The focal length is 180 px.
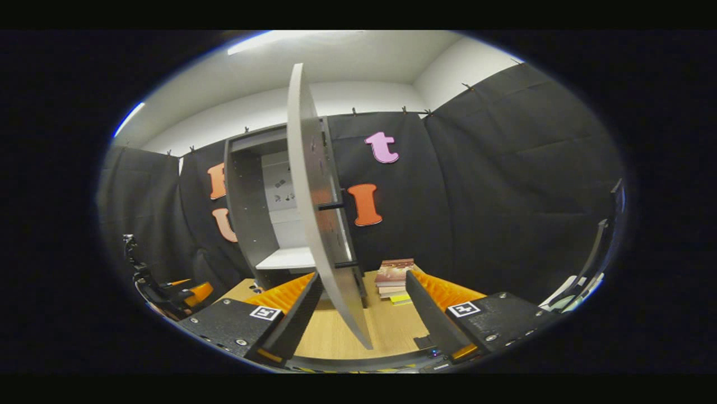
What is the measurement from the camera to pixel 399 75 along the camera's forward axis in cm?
179.8

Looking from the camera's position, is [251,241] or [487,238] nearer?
[251,241]

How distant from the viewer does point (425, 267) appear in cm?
119.0

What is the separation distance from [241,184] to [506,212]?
54.16 inches

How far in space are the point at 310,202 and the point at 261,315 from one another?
12.6 cm

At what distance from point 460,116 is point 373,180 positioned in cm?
84.7

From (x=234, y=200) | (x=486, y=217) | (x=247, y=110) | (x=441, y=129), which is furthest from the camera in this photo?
(x=247, y=110)

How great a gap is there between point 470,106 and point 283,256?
1515mm

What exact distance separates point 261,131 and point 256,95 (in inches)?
76.99

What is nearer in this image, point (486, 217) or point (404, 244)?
point (486, 217)

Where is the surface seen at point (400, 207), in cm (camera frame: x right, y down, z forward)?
(27.9, 1.1, 117.9)

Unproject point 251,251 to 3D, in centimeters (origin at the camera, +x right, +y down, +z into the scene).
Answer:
(-44.4, 20.9, 61.7)

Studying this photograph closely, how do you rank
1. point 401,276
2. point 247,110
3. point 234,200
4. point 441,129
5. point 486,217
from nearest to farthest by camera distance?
point 234,200 → point 401,276 → point 486,217 → point 441,129 → point 247,110

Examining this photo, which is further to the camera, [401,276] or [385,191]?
[385,191]

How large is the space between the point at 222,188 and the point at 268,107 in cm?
134.3

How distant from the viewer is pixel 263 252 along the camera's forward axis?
710 mm

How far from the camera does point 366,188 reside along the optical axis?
1168mm

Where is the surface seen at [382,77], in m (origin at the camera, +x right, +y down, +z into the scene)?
(0.329, -2.061, 1.863)

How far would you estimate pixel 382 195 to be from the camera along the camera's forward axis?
117.4 cm

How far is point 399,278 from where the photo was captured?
2.495ft

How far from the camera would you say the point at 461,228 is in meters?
1.124

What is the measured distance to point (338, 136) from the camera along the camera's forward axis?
1.179m

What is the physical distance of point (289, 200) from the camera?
87.4cm
